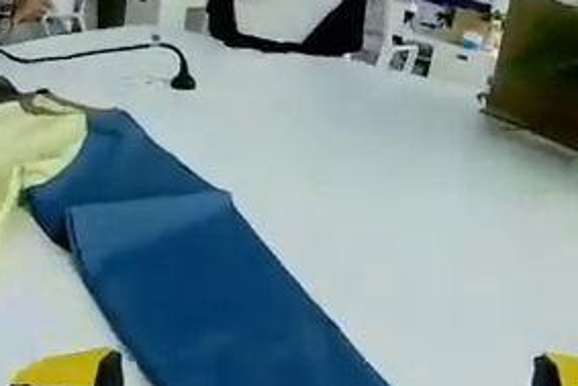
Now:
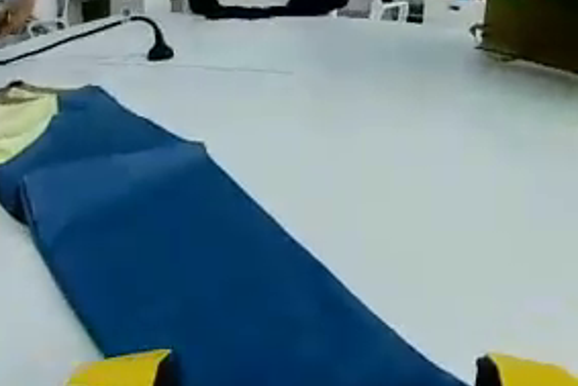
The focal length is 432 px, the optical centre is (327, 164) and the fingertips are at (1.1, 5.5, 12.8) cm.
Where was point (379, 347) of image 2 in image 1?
out of view
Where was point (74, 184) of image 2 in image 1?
[116, 224]
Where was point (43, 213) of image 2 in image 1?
[88, 246]
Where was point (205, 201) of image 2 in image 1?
[231, 252]
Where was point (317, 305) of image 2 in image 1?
[326, 356]
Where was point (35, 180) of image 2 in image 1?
[80, 214]
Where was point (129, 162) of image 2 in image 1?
[163, 206]
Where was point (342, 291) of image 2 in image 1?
[348, 345]
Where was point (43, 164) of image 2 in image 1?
[83, 195]
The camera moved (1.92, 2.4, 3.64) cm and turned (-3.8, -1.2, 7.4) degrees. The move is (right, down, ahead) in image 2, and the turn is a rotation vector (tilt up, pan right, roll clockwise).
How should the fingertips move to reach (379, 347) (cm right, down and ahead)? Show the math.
In image 1: out of view, so can't triangulate
Depth: about 14.2 cm
Right of the camera: about 1.8 cm
Down from the camera: about 6.5 cm
Offset = (right, down, depth) - fingertips = (1.8, 6.5, 14.2) - (1.1, 5.5, 12.8) = (0.7, 1.0, 1.4) cm
Between the fingers? maybe
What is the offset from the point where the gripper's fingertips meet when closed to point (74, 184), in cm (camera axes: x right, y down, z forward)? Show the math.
In image 1: (116, 224)
Lens distortion: too large to triangulate
Depth: about 21.1 cm
Right of the camera: about -14.1 cm
Down from the camera: about 1.1 cm
Offset = (right, down, depth) - fingertips = (-14.1, 1.1, 21.1) - (1.1, 5.5, 12.8) = (-15.2, -4.4, 8.3) cm
Between the fingers? no
